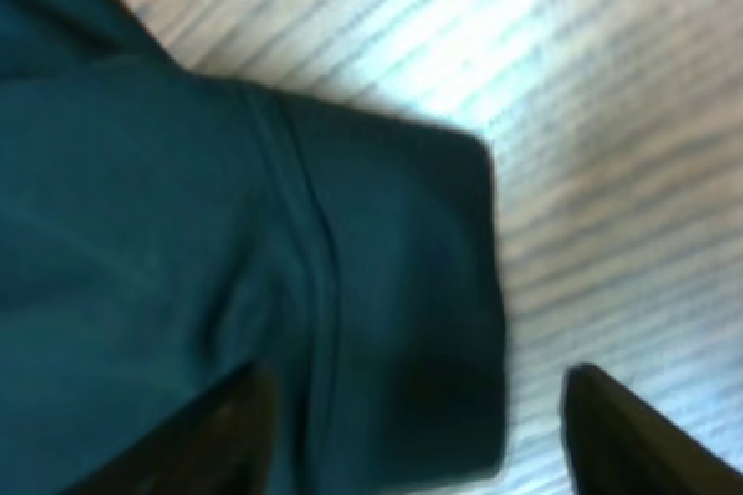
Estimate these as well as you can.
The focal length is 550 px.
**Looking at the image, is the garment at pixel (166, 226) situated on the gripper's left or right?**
Left.

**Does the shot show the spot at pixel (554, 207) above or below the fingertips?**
Above.

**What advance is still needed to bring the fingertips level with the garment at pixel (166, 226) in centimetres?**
Roughly 9.0 cm.

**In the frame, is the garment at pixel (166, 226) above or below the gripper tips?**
Above.

